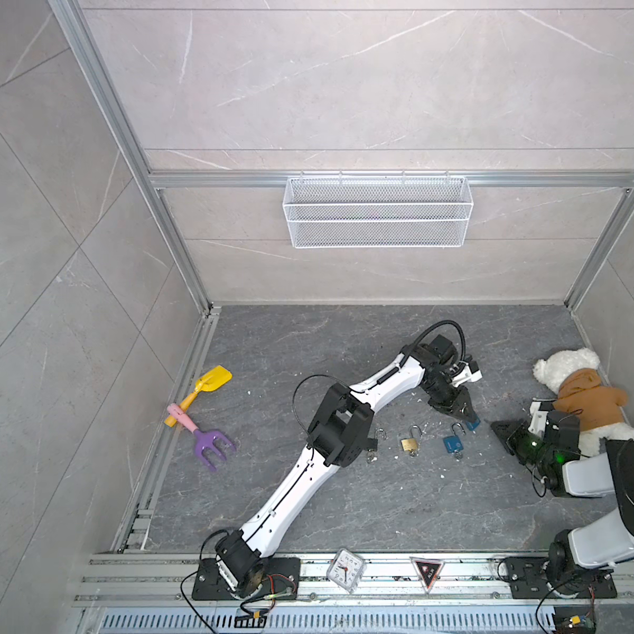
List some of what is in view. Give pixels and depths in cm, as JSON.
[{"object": "small white clock", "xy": [345, 570], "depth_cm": 74.5}, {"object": "red triangle warning sign", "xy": [428, 571], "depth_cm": 75.3}, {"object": "white wire mesh basket", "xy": [313, 218], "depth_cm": 95.5}, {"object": "yellow toy shovel", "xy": [220, 376], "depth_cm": 106.0}]
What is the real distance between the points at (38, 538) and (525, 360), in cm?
112.8
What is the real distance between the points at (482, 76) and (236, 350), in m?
0.905
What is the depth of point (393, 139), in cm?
87.9
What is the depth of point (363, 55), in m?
0.752
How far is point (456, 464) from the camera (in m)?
0.904
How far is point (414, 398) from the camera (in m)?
1.017
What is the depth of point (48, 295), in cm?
66.9
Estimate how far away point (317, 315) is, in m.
1.206
